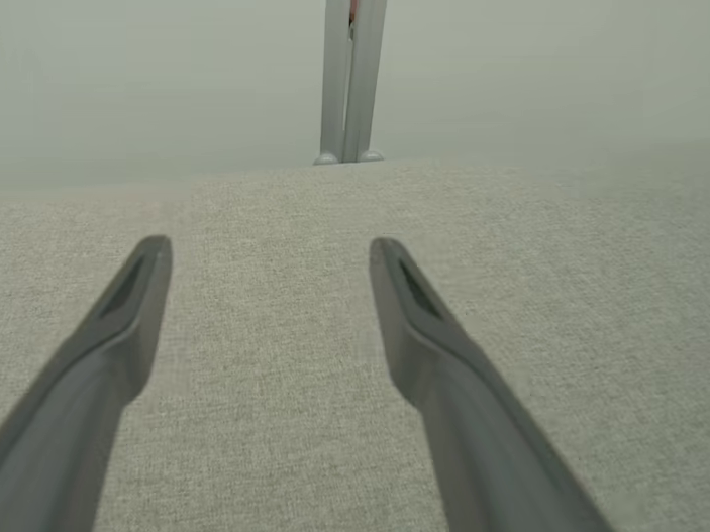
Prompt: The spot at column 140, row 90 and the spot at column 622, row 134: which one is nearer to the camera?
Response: spot at column 140, row 90

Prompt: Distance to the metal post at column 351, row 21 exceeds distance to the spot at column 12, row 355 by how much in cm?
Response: 41.3

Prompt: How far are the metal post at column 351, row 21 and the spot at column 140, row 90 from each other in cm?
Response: 28.9

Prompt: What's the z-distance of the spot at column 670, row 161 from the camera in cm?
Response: 46.2

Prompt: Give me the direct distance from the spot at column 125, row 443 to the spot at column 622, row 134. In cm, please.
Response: 86.9

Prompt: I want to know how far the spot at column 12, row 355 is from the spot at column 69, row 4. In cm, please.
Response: 49.2

